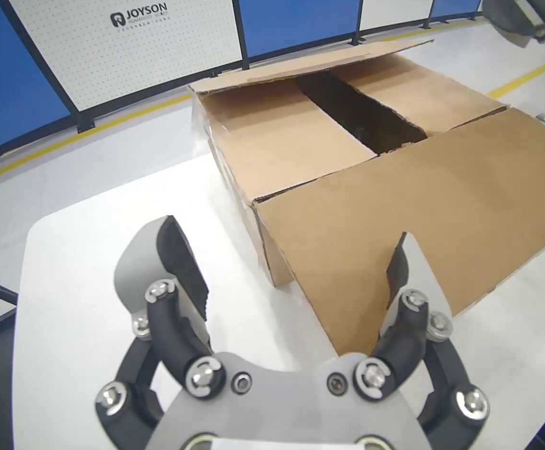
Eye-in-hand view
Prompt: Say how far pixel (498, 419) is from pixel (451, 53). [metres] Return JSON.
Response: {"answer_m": 3.508}

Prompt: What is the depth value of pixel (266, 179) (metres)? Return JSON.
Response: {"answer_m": 0.178}

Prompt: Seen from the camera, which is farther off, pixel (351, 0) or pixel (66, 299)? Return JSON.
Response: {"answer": "pixel (351, 0)"}

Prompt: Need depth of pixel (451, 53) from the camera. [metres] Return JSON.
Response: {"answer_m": 2.280}

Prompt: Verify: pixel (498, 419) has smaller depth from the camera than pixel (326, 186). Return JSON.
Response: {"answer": false}

